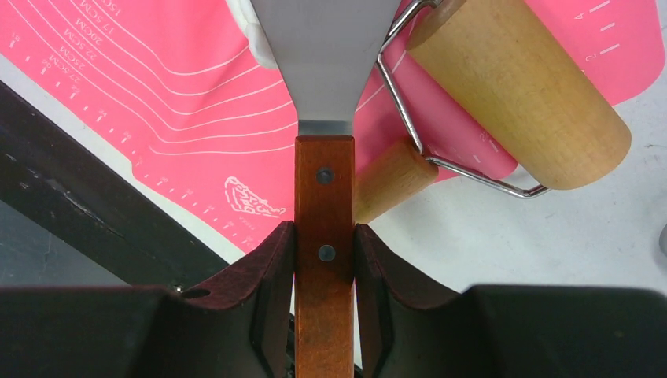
Prompt: Between the rolling pin near (482, 45) and the blade near (325, 33), which would min() with key set to pixel x return, the blade near (325, 33) or the rolling pin near (482, 45)?
Response: The blade

Prompt: A horizontal scan of the image sees the blade near (325, 33) before the rolling pin near (482, 45). At which edge, left or right, does the scan finish?
Response: Right

